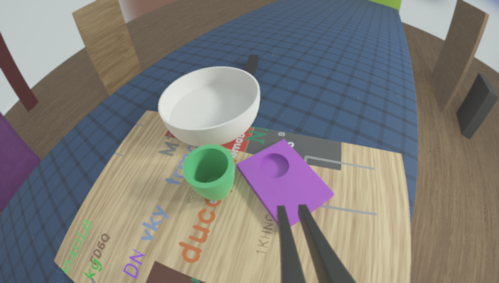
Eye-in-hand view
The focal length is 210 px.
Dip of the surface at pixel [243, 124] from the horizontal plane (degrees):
84
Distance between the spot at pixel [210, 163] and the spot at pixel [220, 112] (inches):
3.7
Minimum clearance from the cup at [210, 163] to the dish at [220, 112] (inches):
1.1
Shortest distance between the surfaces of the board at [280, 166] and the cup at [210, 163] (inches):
0.5
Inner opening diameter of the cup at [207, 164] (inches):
1.5
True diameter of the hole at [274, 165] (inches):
1.3
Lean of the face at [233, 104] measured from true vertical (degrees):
90
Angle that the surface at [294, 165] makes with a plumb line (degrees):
90
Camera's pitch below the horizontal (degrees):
49
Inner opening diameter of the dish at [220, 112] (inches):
5.2
